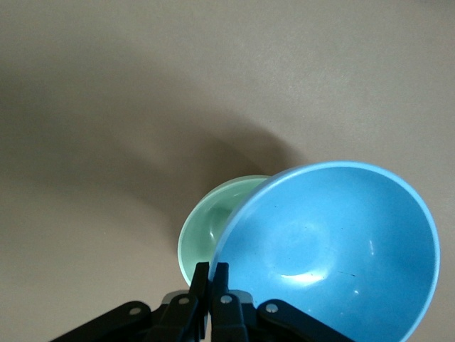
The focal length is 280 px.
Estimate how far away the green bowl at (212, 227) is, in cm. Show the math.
True span ~ 9.1 cm
Opposite edges: (180, 266), (242, 177)
Apparent span = sqrt((242 - 180)**2 + (266 - 177)**2) = 108 px
Distance = focal length * true span / apparent span = 280 * 9.1 / 108 = 23.6 cm
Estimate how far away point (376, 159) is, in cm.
26.8
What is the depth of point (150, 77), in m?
0.235
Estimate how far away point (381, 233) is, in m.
0.178
